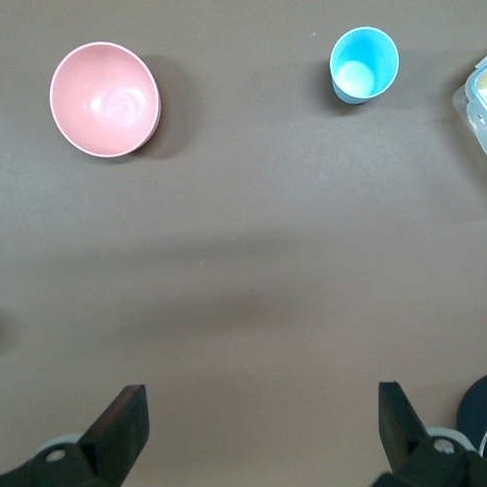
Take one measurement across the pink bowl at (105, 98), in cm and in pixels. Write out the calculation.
Physical span ≈ 13.4 cm
Opposite edges: (66, 138), (143, 61)
Apparent span = √((143 - 66)² + (138 - 61)²) = 109 px
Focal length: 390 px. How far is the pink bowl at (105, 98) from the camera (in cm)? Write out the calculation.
Distance = focal length × physical span / apparent span = 390 × 13.4 / 109 = 47.9 cm
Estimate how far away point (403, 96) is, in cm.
51.1
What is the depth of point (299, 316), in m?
0.558
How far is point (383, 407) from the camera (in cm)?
14.1
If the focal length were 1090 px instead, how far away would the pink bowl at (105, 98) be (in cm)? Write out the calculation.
Distance = focal length × physical span / apparent span = 1090 × 13.4 / 109 = 134.0 cm
